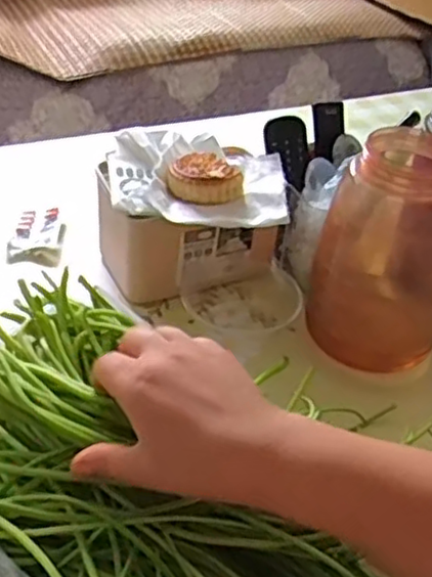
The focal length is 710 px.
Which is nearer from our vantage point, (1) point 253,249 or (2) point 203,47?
(1) point 253,249

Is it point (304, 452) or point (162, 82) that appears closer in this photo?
point (304, 452)

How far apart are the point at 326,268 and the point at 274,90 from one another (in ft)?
3.519

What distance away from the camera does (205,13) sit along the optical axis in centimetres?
161.1

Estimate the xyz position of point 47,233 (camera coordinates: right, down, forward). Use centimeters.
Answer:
(-17.6, -5.8, 75.5)

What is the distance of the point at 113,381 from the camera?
1.357 ft

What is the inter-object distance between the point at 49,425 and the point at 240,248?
31.3cm

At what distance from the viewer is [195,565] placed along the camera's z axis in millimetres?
417

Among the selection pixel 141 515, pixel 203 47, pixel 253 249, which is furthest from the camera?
pixel 203 47

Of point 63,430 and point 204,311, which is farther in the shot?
point 204,311

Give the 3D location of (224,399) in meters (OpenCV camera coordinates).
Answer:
(0.005, 0.061, 0.396)

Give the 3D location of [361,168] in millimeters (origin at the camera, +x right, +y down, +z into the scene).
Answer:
(117, -97, 558)

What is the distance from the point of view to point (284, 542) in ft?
1.418

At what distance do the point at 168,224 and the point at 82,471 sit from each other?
25.5 centimetres

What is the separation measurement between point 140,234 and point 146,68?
0.874 meters

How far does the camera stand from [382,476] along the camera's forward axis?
375 mm

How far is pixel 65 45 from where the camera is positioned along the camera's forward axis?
1431 millimetres

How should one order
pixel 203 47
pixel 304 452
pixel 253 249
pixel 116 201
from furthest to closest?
pixel 203 47
pixel 253 249
pixel 116 201
pixel 304 452

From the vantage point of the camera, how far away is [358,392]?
0.610 metres

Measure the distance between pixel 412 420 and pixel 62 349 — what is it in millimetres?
290

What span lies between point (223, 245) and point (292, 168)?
10.8 cm

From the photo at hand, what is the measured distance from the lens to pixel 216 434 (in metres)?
0.379

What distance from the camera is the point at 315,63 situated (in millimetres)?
1610
